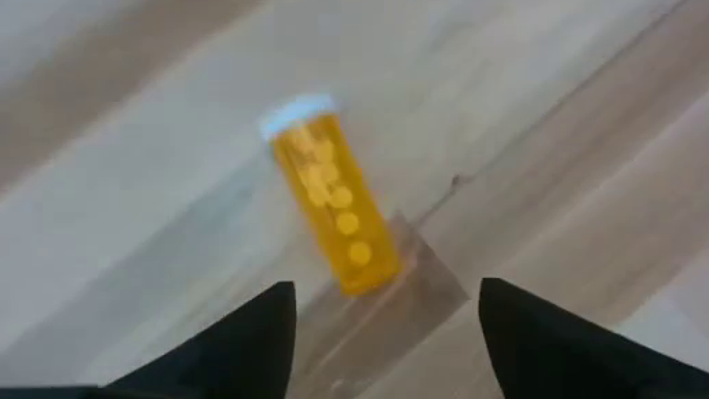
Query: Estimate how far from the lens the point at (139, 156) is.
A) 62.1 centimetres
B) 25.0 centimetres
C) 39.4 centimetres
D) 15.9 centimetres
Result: D
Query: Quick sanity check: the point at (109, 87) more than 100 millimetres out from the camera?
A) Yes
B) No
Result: A
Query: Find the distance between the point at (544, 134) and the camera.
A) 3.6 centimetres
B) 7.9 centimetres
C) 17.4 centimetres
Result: C
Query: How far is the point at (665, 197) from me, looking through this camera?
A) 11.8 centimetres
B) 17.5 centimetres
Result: B
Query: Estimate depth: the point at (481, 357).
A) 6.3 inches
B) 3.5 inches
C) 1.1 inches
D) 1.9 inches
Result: A
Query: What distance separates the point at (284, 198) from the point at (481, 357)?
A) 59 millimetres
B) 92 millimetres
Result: B
